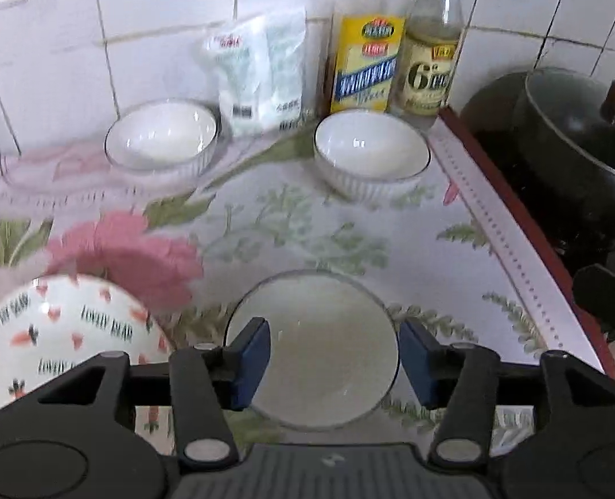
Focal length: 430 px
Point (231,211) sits 43.0 centimetres from the camera.
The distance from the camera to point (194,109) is 44.2 centimetres.
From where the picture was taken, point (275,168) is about 47.2 centimetres away.
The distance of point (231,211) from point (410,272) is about 18.8 centimetres.
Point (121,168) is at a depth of 37.8 centimetres.
